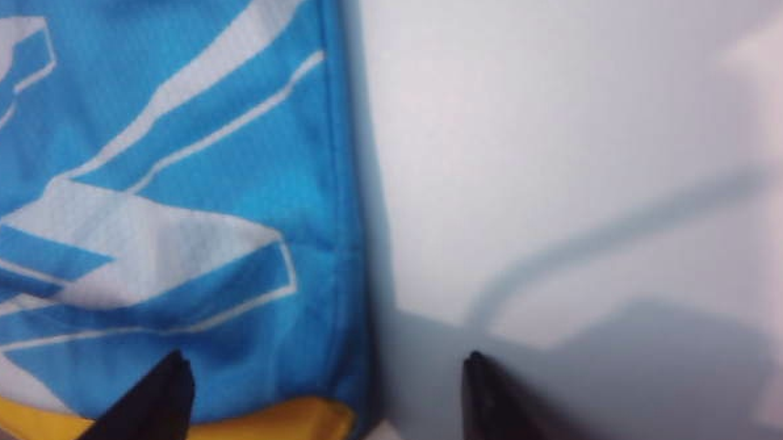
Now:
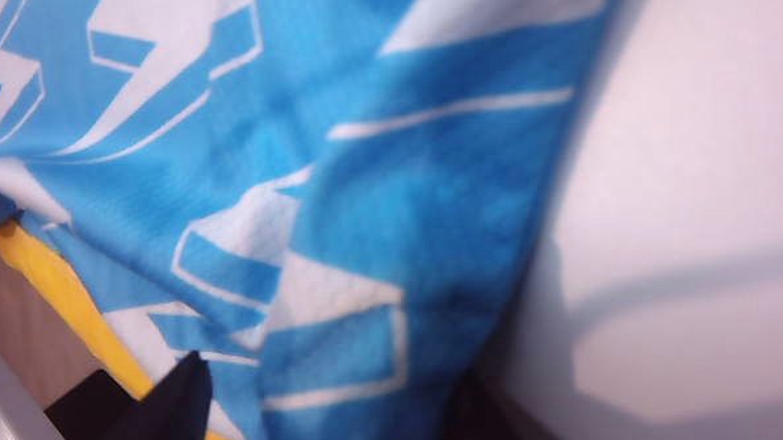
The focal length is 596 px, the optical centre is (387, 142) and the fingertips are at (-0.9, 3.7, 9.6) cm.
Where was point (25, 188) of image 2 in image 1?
out of view
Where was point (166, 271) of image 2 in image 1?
out of view
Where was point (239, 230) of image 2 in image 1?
[41, 216]
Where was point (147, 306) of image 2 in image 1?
out of view
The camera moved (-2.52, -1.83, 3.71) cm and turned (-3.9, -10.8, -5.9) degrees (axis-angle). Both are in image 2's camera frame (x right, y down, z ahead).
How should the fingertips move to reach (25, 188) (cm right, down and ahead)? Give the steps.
Match in image 1: out of view, so can't triangulate
Depth ≈ 19.4 cm
Right of the camera = (x - centre x) * depth / focal length = (25 - 387) * 19.4 / 596 = -11.8 cm
Down from the camera = (y - centre y) * depth / focal length = (188 - 142) * 19.4 / 596 = 1.5 cm
Offset = (right, down, depth) - fingertips = (-11.8, 1.5, 19.4) - (-0.9, 3.7, 9.6) = (-10.9, -2.2, 9.8) cm
Would the fingertips close on that exact spot? no
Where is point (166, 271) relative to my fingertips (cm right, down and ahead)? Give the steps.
Match in image 1: out of view, so can't triangulate
Depth ≈ 13.8 cm
Right of the camera = (x - centre x) * depth / focal length = (166 - 387) * 13.8 / 596 = -5.1 cm
Down from the camera = (y - centre y) * depth / focal length = (271 - 142) * 13.8 / 596 = 3.0 cm
Offset = (right, down, depth) - fingertips = (-5.1, 3.0, 13.8) - (-0.9, 3.7, 9.6) = (-4.2, -0.7, 4.2) cm
Would the fingertips close on that exact spot? no
